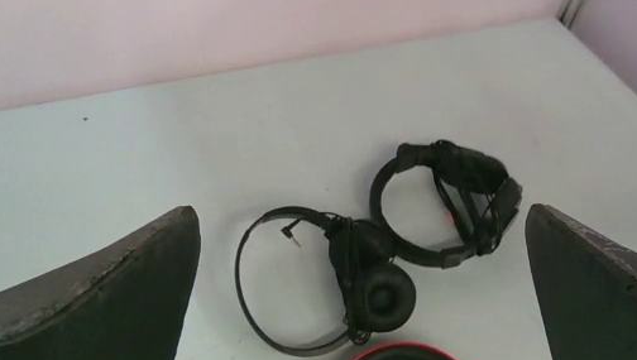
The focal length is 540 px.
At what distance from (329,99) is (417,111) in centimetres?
13.0

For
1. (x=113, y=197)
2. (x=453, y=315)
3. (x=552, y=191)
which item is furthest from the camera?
(x=552, y=191)

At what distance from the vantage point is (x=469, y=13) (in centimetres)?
90.3

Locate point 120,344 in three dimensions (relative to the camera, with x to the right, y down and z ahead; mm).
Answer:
(-36, 30, 105)

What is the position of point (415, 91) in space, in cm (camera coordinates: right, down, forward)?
(14.8, -13.4, 81.0)

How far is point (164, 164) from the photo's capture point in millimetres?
685

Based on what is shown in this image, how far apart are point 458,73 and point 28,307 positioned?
32.62 inches

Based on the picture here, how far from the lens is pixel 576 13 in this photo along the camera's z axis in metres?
0.987

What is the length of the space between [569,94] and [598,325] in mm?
842

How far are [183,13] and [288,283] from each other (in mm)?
374

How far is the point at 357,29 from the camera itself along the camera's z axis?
33.08 inches

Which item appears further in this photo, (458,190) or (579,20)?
(579,20)

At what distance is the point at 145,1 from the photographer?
0.680 meters

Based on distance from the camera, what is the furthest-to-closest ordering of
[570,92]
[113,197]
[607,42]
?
[607,42] > [570,92] > [113,197]

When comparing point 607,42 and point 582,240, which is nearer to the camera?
point 582,240

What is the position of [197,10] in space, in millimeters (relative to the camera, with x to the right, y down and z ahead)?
(-155, -221, 715)

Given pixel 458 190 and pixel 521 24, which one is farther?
pixel 521 24

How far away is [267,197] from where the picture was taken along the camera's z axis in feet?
2.185

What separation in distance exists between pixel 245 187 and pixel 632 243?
1.635 feet

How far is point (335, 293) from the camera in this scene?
59.5cm

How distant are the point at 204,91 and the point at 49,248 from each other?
28.4cm

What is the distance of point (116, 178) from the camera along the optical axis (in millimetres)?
666

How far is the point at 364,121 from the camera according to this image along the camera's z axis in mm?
759
